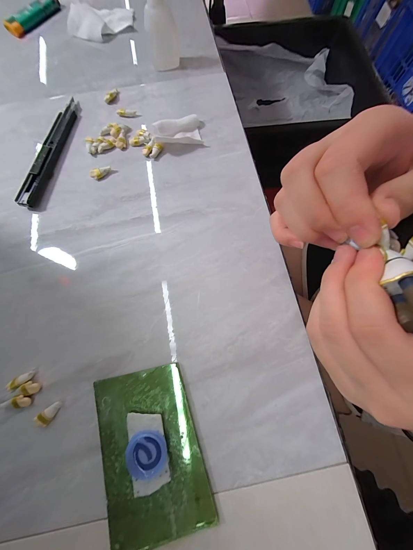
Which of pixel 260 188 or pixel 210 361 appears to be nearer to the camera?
pixel 210 361

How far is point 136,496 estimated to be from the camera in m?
0.133

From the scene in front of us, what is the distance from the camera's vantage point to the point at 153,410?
0.149m

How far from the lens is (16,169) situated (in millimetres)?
212

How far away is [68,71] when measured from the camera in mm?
248

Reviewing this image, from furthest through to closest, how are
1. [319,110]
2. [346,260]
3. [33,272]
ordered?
[319,110] → [33,272] → [346,260]

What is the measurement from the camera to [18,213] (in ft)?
0.647

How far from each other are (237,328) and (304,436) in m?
0.087

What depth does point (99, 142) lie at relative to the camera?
0.213m

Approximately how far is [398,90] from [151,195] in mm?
1339

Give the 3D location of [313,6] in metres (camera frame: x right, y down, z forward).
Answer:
(0.741, -1.855, 1.413)

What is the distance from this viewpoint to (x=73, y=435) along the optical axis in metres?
0.149

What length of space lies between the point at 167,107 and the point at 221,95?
0.065m

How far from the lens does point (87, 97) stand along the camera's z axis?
237 mm

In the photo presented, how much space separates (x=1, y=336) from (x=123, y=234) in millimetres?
129

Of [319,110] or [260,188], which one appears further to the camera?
[319,110]

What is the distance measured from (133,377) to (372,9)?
1.914 meters

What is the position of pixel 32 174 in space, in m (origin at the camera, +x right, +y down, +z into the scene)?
(-0.168, -0.097, 0.197)

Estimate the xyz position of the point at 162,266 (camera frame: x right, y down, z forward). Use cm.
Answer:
(-3.9, -0.8, 18.4)

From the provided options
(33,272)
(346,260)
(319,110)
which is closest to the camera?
(346,260)

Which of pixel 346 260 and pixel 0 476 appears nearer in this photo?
pixel 346 260

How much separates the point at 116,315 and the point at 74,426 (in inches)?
3.29

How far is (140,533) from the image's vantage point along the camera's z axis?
0.429 ft
